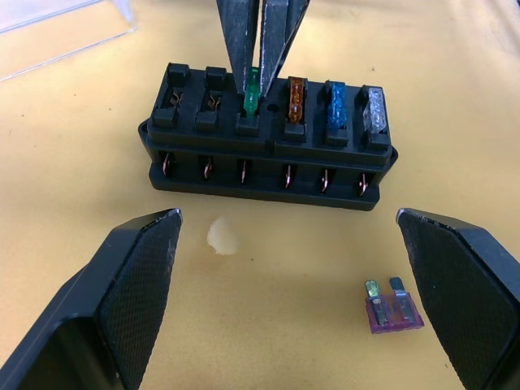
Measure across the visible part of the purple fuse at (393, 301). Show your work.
Actual size: about 1.8 cm
Edges: (390, 279), (397, 330)
Apparent size = sqrt((397 - 390)^2 + (330 - 279)^2) = 51 px
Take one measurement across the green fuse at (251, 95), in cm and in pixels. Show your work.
Actual size: about 1.9 cm
Edges: (248, 117), (257, 67)
Apparent size = sqrt((257 - 248)^2 + (117 - 67)^2) = 51 px
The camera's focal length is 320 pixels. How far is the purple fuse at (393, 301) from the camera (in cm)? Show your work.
Distance from the camera = focal length * actual size / apparent size = 320 * 1.8 / 51 = 11.3 cm
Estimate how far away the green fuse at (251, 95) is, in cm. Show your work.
Distance from the camera = focal length * actual size / apparent size = 320 * 1.9 / 51 = 11.9 cm
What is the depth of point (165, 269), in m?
0.086
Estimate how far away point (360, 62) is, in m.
0.180
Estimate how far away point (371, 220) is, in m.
0.133
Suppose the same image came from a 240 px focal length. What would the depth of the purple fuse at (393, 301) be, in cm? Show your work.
Distance from the camera = focal length * actual size / apparent size = 240 * 1.8 / 51 = 8.5 cm
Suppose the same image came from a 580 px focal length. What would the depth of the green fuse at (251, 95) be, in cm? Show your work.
Distance from the camera = focal length * actual size / apparent size = 580 * 1.9 / 51 = 21.6 cm
